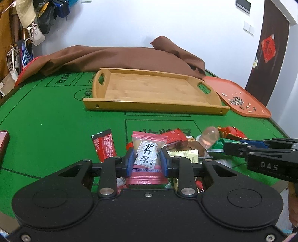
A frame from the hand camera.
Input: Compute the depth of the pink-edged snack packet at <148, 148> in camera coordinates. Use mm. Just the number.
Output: 149
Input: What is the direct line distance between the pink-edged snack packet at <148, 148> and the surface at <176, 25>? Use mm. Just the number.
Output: 1077
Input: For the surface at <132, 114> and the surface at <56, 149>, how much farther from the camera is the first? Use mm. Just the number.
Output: 114
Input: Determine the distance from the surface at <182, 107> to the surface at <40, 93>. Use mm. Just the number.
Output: 409
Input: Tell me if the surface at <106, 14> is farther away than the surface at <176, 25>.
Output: no
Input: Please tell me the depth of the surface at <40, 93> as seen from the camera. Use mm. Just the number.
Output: 322
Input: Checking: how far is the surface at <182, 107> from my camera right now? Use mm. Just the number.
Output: 320
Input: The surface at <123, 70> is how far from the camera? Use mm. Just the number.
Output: 483
